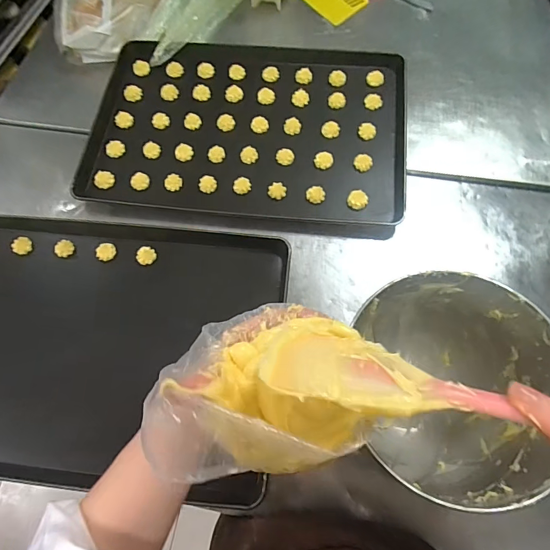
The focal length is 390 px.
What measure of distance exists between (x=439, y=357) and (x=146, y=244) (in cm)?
50.9

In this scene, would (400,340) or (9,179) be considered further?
(9,179)

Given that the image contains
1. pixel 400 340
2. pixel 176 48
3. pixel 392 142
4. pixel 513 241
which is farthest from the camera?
pixel 176 48

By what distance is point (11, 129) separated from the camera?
2.586ft

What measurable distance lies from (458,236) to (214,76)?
584mm

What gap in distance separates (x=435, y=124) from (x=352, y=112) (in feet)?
0.521

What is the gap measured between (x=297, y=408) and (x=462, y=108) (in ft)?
2.469

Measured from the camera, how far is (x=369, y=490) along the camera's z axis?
1.753 feet

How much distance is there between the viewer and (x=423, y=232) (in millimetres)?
675

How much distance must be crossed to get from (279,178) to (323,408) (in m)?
0.552

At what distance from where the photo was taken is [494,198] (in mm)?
696

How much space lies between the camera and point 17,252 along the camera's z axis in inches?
27.11

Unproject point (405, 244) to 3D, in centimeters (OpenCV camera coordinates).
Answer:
(22.4, -5.2, 67.1)

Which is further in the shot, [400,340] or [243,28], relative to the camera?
[243,28]

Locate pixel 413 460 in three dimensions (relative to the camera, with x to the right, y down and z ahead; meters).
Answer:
(0.180, 0.243, 0.510)

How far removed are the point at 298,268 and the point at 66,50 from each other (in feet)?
2.393

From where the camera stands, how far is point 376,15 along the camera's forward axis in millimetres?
886

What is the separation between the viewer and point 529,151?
72.0 cm

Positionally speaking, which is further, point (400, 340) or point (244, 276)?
point (244, 276)

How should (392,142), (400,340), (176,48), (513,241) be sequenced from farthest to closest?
(176,48)
(392,142)
(513,241)
(400,340)

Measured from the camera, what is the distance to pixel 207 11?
88.2 centimetres

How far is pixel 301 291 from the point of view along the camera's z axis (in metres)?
0.649

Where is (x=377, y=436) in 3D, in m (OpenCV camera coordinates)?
(0.139, 0.219, 0.530)
